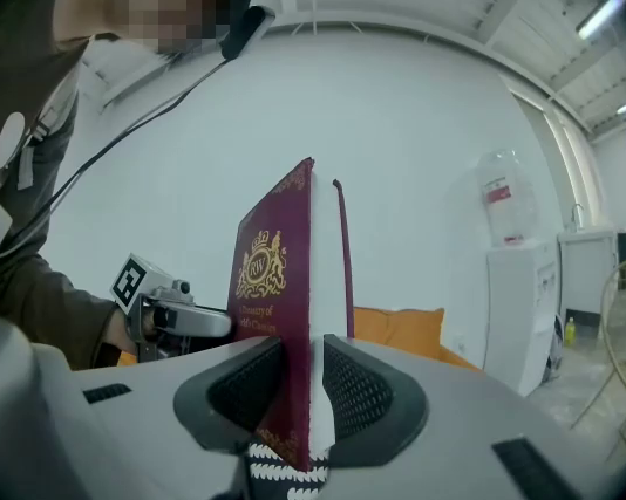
Estimate the camera's range to pixel (x=198, y=175). Answer in centimeters. 79.0cm, roughly.
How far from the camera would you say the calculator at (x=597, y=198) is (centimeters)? I can't find the calculator in this picture.
Can you see the book? Write 1 for yes and 0 for no. 1
Where along the depth axis is pixel (x=306, y=96), counting from the camera (centimeters)? Maybe 80.7cm.
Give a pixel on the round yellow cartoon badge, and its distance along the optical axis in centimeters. I don't see a round yellow cartoon badge.
